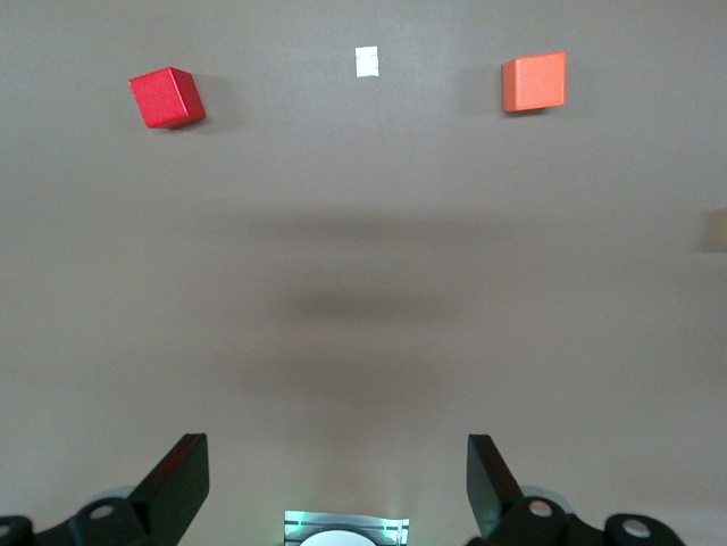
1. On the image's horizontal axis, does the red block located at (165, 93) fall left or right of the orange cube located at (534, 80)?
left
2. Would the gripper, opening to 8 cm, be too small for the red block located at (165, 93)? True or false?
false
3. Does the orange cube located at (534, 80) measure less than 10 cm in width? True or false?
true
